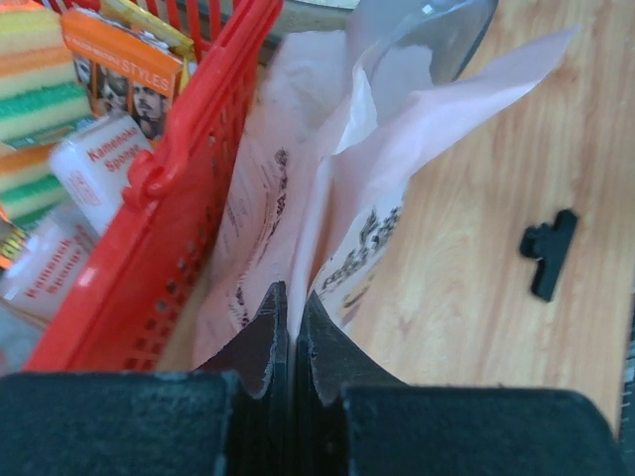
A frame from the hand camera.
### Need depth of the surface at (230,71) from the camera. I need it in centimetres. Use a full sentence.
The estimated depth of the surface at (230,71) from the camera is 20.6 cm.

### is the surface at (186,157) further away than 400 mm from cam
No

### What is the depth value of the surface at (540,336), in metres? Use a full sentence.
The surface at (540,336) has a depth from the camera of 0.414 m.

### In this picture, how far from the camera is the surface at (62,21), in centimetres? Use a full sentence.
The estimated depth of the surface at (62,21) from the camera is 29.1 cm.

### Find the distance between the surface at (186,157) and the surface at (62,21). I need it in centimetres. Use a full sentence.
The surface at (62,21) lies at a distance from the surface at (186,157) of about 20.0 cm.

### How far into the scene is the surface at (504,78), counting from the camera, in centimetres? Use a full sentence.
The camera sees the surface at (504,78) at a depth of 11.0 cm.

